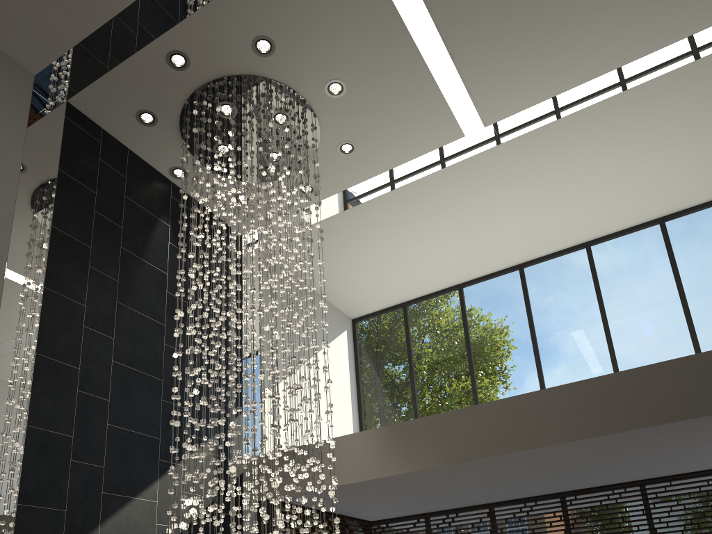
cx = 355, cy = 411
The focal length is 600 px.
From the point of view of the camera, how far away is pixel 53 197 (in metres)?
4.84

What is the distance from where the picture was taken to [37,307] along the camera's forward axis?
14.7ft

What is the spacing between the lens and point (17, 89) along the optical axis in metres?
4.77

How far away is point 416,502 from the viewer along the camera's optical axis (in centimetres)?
704

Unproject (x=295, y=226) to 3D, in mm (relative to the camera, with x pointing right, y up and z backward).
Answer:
(-497, 1527, -4957)

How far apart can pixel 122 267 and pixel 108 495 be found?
80.8 inches

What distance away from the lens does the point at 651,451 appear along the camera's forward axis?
541cm

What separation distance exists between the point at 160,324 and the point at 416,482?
2.89 meters

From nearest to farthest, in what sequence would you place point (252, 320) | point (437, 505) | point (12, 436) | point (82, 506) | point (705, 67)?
1. point (12, 436)
2. point (82, 506)
3. point (252, 320)
4. point (705, 67)
5. point (437, 505)

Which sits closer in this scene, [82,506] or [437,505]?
[82,506]

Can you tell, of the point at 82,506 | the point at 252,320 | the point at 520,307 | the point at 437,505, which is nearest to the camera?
the point at 82,506

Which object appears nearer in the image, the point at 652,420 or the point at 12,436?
the point at 12,436

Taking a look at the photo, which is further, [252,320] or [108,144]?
[108,144]

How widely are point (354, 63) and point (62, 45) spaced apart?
2.31m

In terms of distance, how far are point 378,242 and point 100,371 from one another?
12.8 ft

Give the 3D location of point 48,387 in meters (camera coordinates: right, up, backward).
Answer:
(-2.27, 0.17, -4.43)

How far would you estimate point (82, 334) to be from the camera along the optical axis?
480 centimetres

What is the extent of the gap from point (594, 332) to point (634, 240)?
127 cm

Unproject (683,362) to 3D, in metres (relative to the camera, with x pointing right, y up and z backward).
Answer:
(2.54, 0.38, -4.64)

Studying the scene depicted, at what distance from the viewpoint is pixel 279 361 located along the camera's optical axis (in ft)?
23.7

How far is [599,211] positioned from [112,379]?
18.9ft

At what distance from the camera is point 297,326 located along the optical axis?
183 inches

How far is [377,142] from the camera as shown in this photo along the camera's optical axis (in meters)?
5.88
